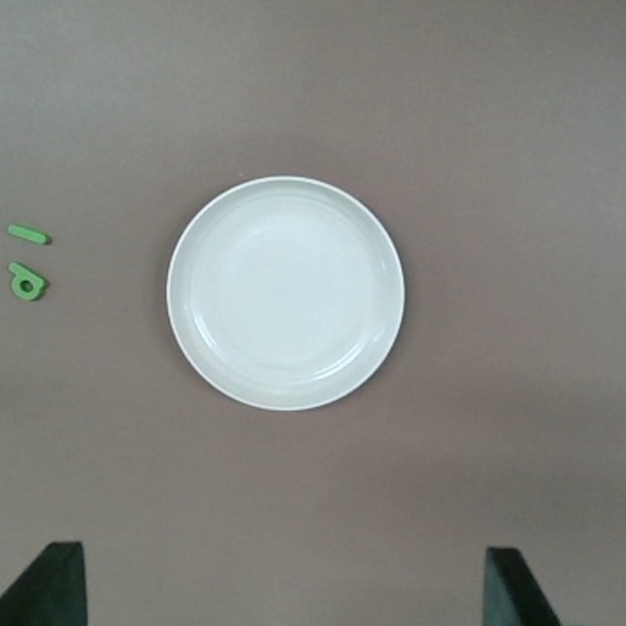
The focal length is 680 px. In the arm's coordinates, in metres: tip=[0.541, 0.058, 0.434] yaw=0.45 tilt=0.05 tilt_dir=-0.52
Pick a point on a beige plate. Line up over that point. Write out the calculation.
Beige plate: pixel (286, 293)
Going straight down, the gripper lands at: (305, 307)
Gap right in the image ≈ -0.016 m
Gap up in the image ≈ 0.012 m
Image right, in the arm's axes = (cos(yaw), sin(yaw)) = (cos(0.45), sin(0.45)) = (0.900, 0.435)
Image up, in the arm's axes = (-sin(yaw), cos(yaw)) = (-0.435, 0.900)
Move = gap right × image right + gap up × image up = -0.016 × (0.900, 0.435) + 0.012 × (-0.435, 0.900) = (-0.020, 0.004) m
Target = tip + move = (0.541, 0.058) + (-0.020, 0.004) = (0.521, 0.062) m
Distance to move = √((-0.020)² + 0.004²) = 0.02040 m
Lined up before moving (within 0.02 m)? 0.02040 ≥ 0.02, so no
